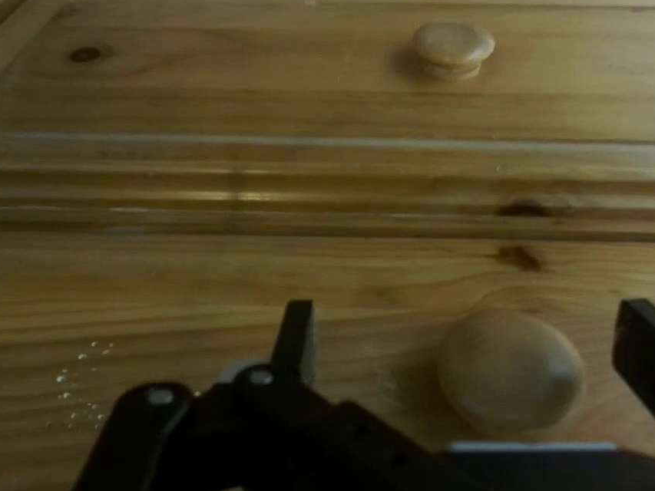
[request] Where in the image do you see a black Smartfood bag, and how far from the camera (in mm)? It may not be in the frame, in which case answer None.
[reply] None
